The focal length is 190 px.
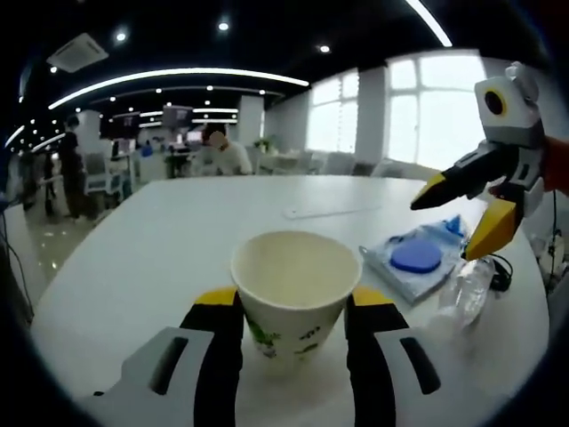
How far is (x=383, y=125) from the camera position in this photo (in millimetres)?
2540

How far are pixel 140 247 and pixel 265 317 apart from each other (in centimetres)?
26.8

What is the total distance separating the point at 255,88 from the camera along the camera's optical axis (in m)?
4.57

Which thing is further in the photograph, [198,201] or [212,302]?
[198,201]

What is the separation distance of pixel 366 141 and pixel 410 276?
317.9 centimetres

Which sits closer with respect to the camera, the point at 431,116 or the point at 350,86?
the point at 431,116

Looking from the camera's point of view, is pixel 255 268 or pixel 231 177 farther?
pixel 231 177

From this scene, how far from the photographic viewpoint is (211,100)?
5063 millimetres

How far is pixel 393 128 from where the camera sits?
2.45m

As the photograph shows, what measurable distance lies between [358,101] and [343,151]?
1.05 metres

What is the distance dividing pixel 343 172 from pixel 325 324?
2785 mm

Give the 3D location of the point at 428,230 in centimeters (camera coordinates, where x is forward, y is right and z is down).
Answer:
(29.2, 26.1, 4.4)

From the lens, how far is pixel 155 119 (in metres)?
4.35

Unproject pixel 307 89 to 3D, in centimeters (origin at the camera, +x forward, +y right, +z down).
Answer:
(430.8, 40.0, -315.2)

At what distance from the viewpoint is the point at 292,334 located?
0.240ft

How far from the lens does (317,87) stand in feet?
12.94

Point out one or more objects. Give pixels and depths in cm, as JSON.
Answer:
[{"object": "cup", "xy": [295, 298], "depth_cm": 11.4}, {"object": "counter", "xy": [178, 231], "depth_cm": 28.9}]

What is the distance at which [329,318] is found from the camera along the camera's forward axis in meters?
0.07
